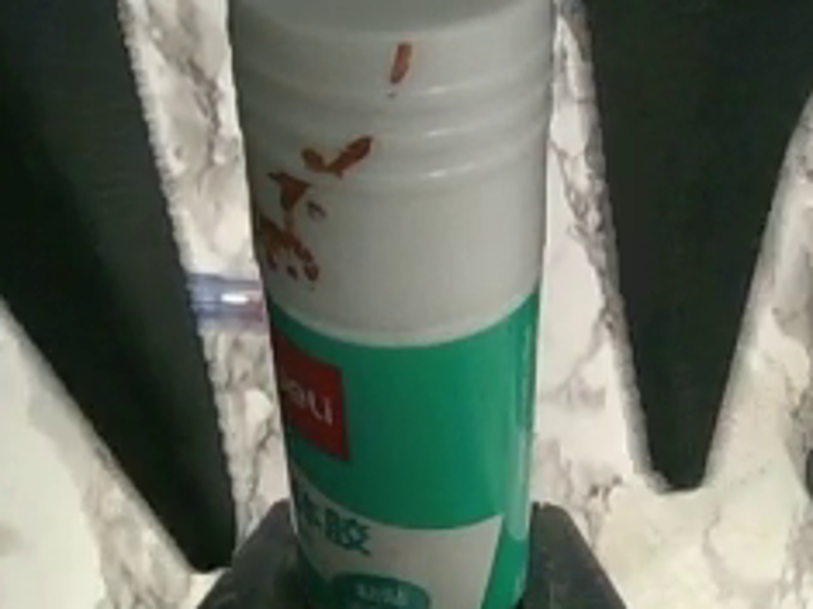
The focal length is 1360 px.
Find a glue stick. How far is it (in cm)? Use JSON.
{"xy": [389, 351], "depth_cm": 8.8}
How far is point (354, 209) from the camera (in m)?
0.081
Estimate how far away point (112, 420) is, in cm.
9.4
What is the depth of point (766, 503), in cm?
50.5
